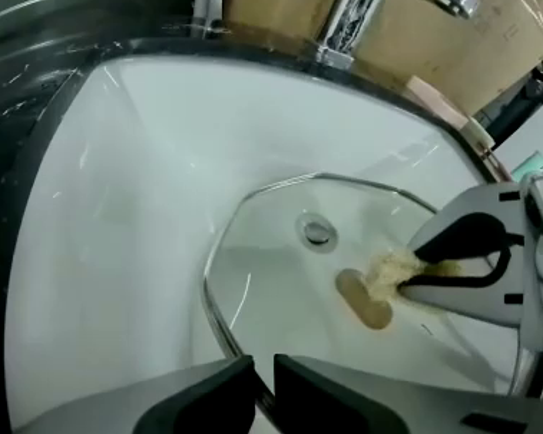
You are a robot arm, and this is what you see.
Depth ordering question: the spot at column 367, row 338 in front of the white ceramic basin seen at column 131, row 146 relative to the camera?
no

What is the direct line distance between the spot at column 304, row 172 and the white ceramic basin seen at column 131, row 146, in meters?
around 0.202 m

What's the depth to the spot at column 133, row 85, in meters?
around 0.151 m

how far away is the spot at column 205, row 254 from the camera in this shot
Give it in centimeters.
around 17.0 cm

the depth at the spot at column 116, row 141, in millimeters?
around 128 mm

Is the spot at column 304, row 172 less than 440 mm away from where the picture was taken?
yes

